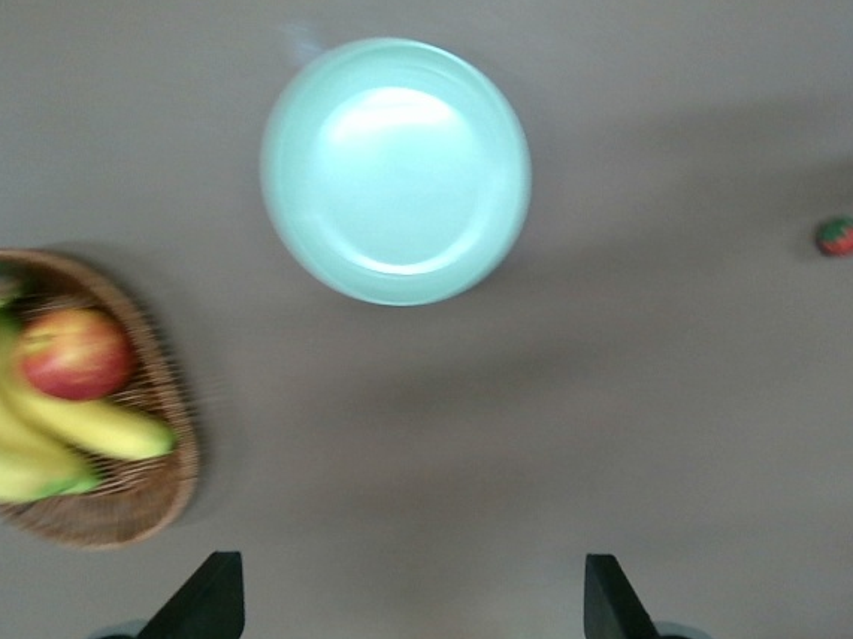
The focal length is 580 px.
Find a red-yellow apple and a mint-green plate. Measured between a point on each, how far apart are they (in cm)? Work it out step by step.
Red-yellow apple: at (73, 353), depth ≈ 44.9 cm
Mint-green plate: at (396, 169), depth ≈ 46.3 cm
Offset in the image plane ≈ 29.1 cm
Depth offset = 46.3 - 44.9 = 1.4 cm
Straight-line distance = √(offset in the image plane² + depth offset²) = √(29.1² + 1.4²) = 29.1 cm
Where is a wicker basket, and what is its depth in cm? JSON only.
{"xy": [151, 505], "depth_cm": 53.8}
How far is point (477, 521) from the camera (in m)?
0.567
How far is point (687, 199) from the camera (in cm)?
47.8
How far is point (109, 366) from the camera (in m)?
0.469
